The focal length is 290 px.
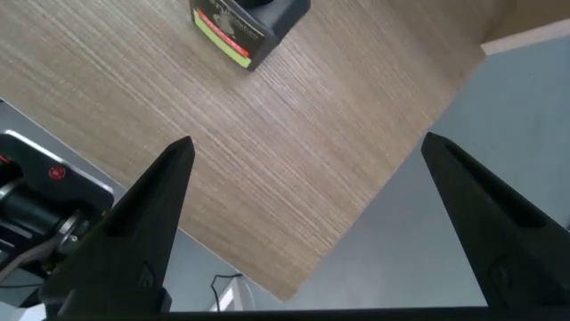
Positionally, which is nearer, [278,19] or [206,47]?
[278,19]

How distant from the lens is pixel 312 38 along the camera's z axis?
0.24 meters

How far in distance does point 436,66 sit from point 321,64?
11.2cm

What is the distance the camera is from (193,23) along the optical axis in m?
0.22

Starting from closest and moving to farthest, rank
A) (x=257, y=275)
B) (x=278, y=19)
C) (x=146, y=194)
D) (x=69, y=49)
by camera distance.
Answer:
(x=146, y=194) → (x=278, y=19) → (x=69, y=49) → (x=257, y=275)

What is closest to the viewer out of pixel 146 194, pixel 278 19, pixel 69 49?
pixel 146 194

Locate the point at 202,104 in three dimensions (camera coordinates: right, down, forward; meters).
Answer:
(-0.062, -0.043, 0.224)

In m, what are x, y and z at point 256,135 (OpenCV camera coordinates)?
(-0.022, -0.020, 0.239)

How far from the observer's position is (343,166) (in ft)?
0.86

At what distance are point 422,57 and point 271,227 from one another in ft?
0.67

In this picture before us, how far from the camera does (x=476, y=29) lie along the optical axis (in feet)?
0.89

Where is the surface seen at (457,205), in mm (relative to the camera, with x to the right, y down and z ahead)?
(58, 15, 96)

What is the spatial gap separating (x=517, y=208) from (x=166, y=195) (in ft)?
0.34

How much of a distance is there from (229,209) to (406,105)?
7.27 inches

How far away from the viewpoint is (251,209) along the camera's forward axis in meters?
0.24

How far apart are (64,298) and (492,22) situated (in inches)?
14.20

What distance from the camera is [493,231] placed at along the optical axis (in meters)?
0.08

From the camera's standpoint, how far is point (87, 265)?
66 millimetres

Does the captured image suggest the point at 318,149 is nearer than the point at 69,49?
No

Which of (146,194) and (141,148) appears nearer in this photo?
(146,194)

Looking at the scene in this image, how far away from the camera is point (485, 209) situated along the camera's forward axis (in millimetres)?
81

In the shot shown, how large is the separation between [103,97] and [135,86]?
0.02m

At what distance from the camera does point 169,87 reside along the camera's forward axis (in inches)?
8.47
